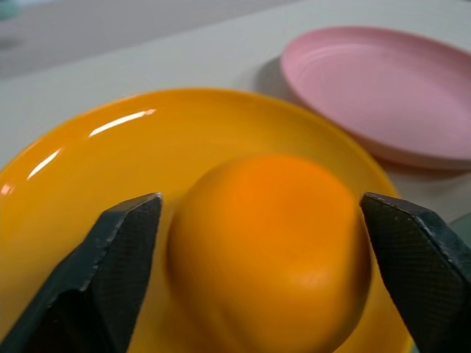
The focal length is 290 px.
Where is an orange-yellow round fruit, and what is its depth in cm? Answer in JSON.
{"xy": [268, 250], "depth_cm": 7.7}
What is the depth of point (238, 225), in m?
0.08
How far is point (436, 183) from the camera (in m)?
0.18
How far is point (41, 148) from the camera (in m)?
0.15
